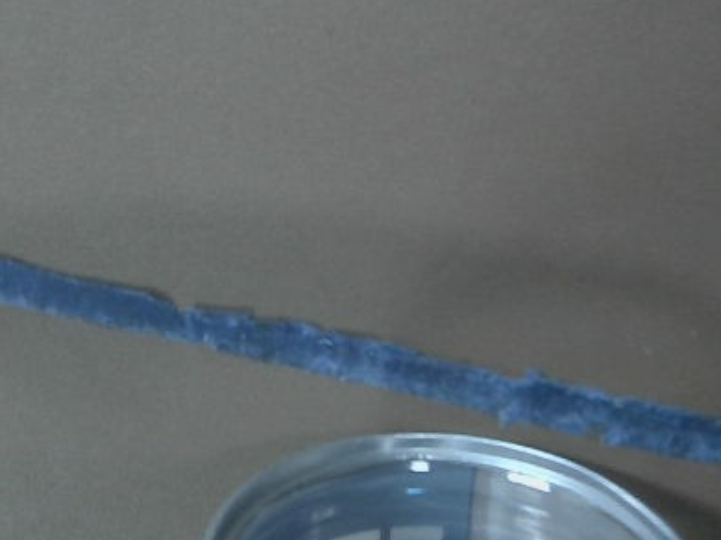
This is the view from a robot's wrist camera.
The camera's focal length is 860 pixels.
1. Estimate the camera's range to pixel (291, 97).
0.157 m.
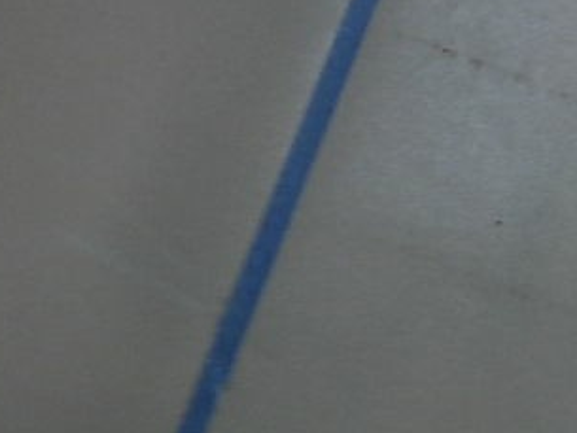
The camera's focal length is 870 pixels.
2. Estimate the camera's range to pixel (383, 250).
0.315 m.
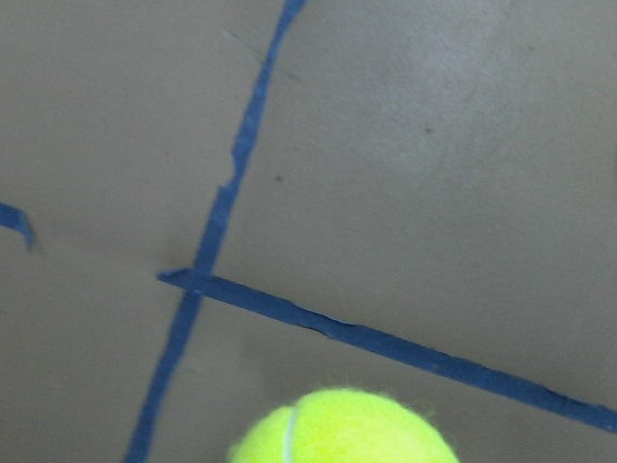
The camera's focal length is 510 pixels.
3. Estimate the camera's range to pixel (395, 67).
0.248 m.
